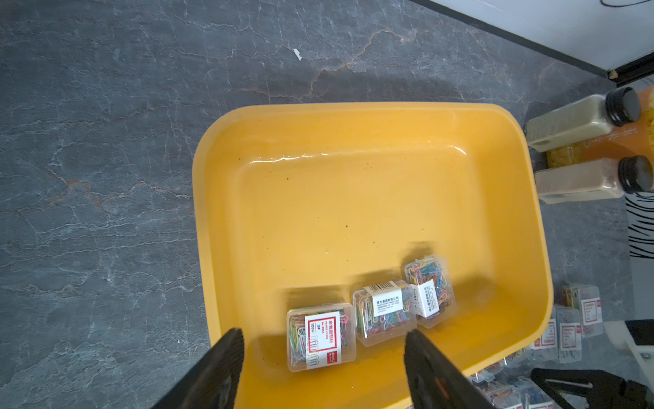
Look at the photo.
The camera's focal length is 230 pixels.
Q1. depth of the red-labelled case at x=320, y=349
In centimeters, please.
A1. 22.1

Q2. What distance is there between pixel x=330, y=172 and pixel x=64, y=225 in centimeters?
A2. 24.3

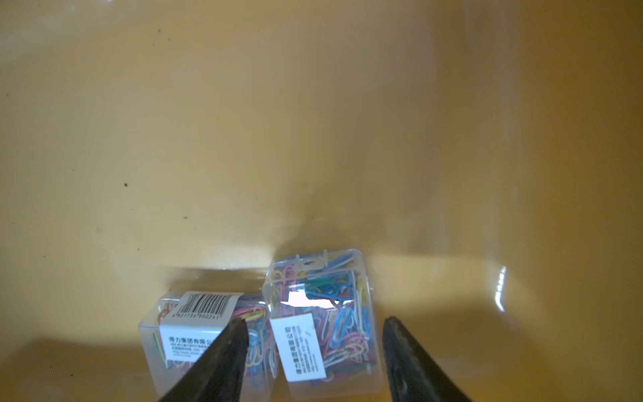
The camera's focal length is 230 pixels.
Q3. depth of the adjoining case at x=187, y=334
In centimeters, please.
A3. 11.3

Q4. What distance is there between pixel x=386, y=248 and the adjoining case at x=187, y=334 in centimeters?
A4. 11.0

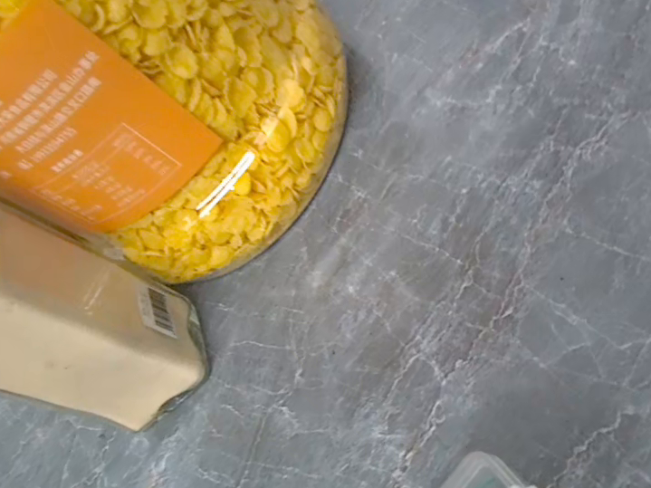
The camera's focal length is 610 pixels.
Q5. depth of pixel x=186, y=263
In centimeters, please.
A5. 26.4

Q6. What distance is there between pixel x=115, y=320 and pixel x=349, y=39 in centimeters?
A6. 15.1

